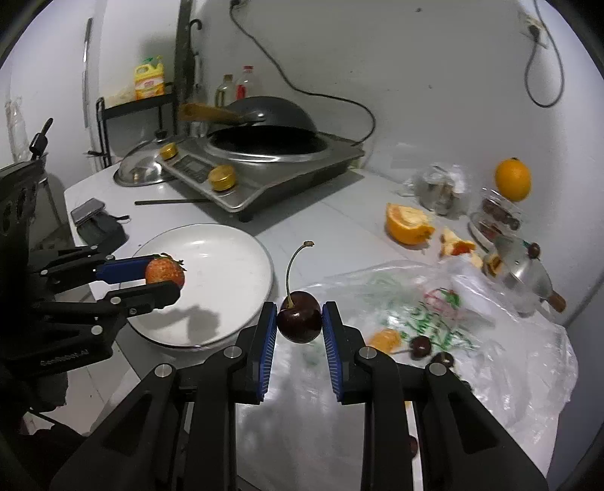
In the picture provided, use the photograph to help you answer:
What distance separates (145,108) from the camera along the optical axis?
2.318 ft

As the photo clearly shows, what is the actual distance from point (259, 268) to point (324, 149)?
0.30 metres

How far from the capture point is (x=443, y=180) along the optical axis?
0.42 meters

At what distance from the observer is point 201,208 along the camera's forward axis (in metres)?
0.40

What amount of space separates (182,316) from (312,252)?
19.6cm

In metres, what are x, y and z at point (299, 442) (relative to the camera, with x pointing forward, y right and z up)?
(0.144, 0.001, -0.162)

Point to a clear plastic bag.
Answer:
[491, 340]

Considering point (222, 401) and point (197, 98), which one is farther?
point (197, 98)

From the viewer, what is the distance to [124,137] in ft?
2.75

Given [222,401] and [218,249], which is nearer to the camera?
[222,401]

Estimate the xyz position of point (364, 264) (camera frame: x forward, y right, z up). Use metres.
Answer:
(0.327, 0.096, -0.025)

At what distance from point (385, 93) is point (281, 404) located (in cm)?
68.7

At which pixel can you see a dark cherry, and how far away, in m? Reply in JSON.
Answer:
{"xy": [299, 316], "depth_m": 0.114}

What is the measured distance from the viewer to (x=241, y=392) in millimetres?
64

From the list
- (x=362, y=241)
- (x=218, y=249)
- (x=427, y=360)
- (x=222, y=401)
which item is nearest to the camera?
(x=222, y=401)

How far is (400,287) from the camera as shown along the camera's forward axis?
0.24 metres

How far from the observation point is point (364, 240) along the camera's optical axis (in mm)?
371

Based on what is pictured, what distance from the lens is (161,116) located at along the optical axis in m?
0.91

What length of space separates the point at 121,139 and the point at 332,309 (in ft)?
4.26
